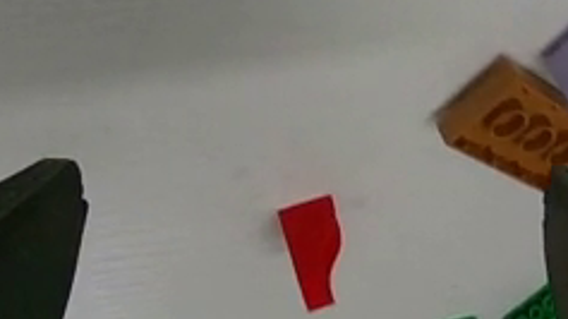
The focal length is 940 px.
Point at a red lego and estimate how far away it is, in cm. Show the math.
Pixel: (307, 250)
Edges: (303, 202), (335, 303)
Size in pixels = sqrt((335 - 303)**2 + (303 - 202)**2) = 106 px
Actual size ~ 3.5 cm
Distance from the camera = focal length * actual size / size in pixels = 940 * 3.5 / 106 = 31.0 cm
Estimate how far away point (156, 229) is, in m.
0.307
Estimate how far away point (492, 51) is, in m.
0.292
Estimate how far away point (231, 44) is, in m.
0.260
